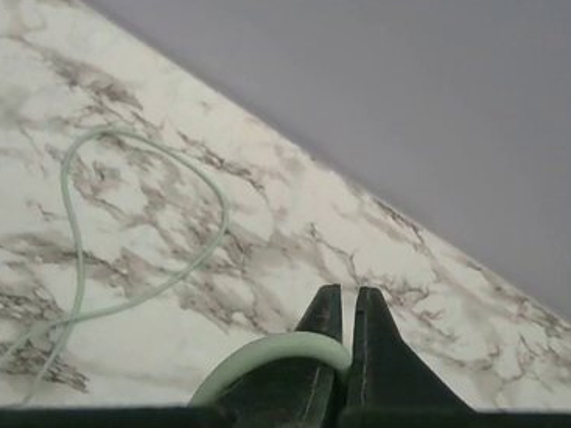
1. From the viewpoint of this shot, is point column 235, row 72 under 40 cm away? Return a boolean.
false
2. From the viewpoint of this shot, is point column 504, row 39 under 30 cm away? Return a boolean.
false
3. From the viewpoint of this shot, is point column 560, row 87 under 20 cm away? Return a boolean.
false
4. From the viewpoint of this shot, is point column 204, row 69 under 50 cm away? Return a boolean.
false
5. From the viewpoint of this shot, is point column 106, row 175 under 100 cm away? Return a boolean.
true
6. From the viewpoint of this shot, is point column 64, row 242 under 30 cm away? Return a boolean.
false
